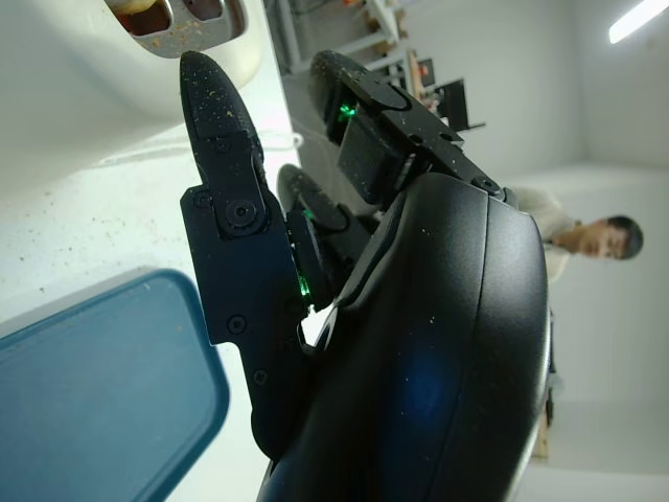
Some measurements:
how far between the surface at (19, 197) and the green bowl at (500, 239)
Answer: I can't tell, because I don't see any green bowl.
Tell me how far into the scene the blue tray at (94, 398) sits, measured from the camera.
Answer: 21.7 centimeters
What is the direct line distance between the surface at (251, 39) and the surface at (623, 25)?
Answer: 366.1 centimeters
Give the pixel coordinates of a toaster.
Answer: (115, 63)
